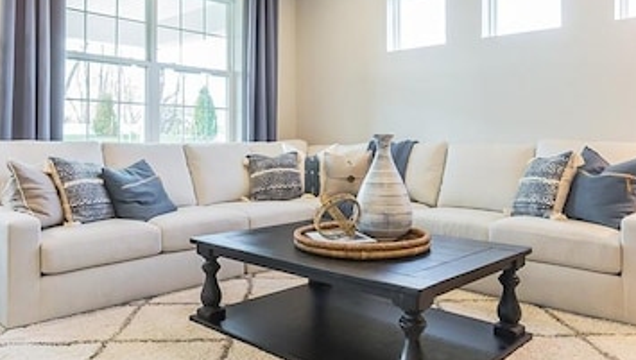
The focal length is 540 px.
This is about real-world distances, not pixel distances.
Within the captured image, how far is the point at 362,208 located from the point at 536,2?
258cm

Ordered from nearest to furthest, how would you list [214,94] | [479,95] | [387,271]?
[387,271]
[479,95]
[214,94]

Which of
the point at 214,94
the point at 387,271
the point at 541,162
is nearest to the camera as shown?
the point at 387,271

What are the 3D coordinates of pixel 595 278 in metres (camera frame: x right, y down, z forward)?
(1.40, 0.49, 2.85)

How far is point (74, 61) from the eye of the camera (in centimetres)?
401

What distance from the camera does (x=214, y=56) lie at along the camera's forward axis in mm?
4985

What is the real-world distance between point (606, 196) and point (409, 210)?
129cm

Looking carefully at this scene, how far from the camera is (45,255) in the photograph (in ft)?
8.77

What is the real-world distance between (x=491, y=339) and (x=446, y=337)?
7.7 inches

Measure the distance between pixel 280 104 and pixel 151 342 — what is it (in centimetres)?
336

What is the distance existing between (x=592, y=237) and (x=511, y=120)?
4.78 feet

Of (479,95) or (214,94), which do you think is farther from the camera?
(214,94)

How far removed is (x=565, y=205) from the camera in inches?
126

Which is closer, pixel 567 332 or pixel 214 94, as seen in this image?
pixel 567 332

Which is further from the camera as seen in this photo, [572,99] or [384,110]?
[384,110]

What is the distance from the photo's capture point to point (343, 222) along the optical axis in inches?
95.9

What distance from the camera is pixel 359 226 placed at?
2.46 meters

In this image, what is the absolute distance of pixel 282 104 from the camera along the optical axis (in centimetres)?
549

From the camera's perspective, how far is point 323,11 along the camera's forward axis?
5.27 metres

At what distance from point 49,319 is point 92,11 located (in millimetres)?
2457

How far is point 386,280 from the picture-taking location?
195cm

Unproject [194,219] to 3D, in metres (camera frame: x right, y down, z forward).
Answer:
(-0.76, 0.24, 3.33)

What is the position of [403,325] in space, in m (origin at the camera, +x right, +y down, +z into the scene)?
(0.29, 0.49, 1.91)
